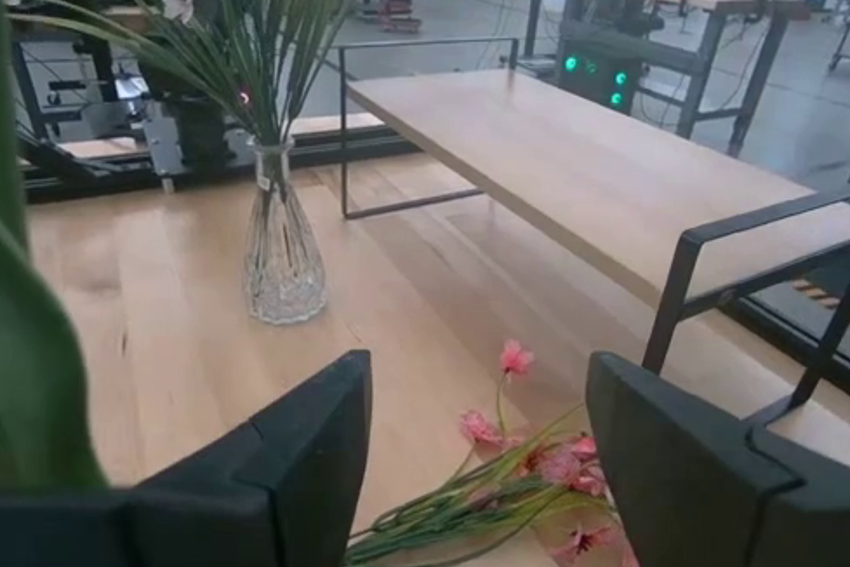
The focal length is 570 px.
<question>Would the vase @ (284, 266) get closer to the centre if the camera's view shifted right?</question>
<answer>No.</answer>
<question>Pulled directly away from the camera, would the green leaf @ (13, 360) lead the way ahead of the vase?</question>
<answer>No.</answer>
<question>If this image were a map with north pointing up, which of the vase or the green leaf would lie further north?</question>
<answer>The vase.</answer>
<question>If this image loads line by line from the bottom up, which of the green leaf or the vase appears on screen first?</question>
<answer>The green leaf.</answer>
